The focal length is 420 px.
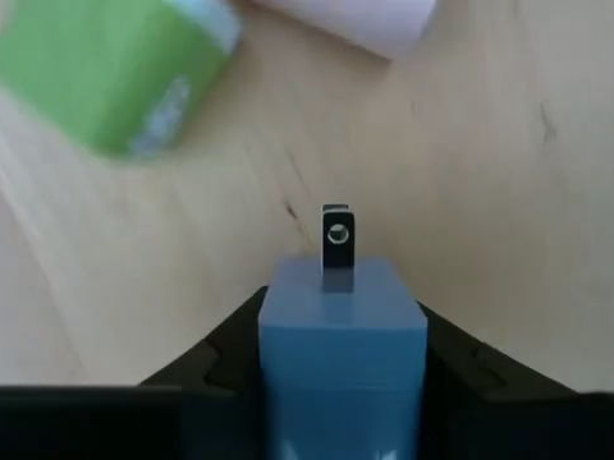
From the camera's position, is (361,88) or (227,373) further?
(361,88)

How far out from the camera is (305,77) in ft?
0.307

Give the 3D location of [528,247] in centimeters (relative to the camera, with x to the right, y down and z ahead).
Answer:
(5.2, 0.4, 10.0)

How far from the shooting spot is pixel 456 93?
0.307 feet

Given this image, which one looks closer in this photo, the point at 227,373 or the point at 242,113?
the point at 227,373

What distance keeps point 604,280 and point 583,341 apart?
1.6cm

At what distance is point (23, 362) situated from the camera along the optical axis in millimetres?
110

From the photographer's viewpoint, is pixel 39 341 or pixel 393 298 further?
pixel 39 341

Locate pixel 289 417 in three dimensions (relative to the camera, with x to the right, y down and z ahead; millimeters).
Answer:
(-3, 32, 70)

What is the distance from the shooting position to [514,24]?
0.090 m

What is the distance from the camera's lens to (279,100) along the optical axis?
95 mm

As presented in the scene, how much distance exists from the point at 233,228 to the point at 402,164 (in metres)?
0.043

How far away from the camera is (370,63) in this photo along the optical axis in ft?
0.304

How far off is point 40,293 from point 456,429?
104 millimetres

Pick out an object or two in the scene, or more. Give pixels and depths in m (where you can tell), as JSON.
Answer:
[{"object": "light green block", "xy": [106, 69]}, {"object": "small blue block", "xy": [344, 344], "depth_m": 0.067}, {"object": "metal prong", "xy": [335, 239], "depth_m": 0.091}]

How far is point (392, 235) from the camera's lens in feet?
0.329

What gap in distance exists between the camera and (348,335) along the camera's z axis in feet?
0.220
